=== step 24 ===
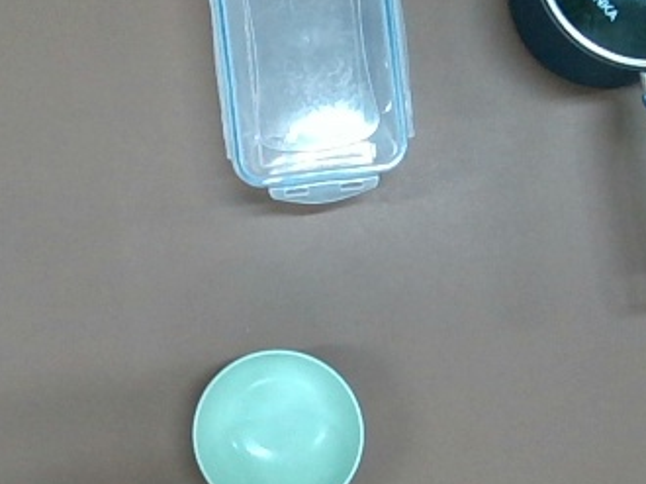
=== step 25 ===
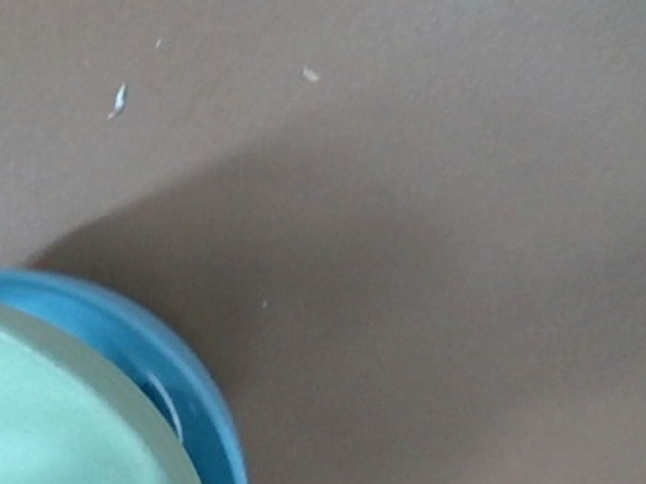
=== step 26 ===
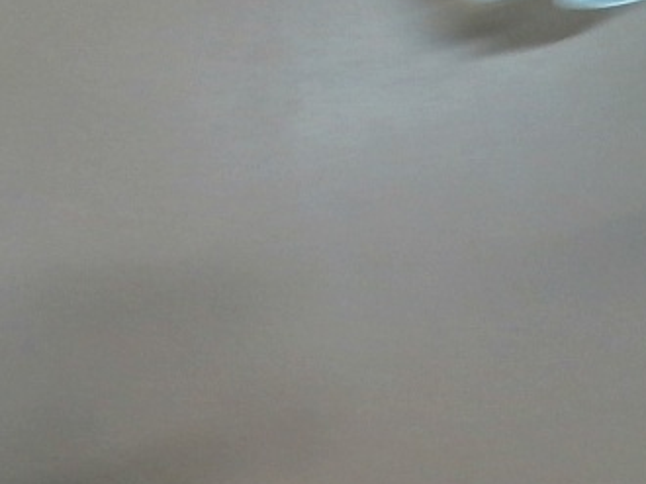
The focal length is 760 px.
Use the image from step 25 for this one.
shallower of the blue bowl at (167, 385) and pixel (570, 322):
the blue bowl at (167, 385)
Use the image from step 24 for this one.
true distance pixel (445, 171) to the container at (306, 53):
15 cm
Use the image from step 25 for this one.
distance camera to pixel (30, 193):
23 cm
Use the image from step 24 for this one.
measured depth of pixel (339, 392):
61 cm
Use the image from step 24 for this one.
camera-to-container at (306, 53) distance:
60 cm
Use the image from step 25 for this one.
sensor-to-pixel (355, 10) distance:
22 cm
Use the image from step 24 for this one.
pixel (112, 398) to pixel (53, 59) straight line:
29 cm
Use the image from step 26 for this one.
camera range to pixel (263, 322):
41 cm
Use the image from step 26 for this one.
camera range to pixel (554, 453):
43 cm
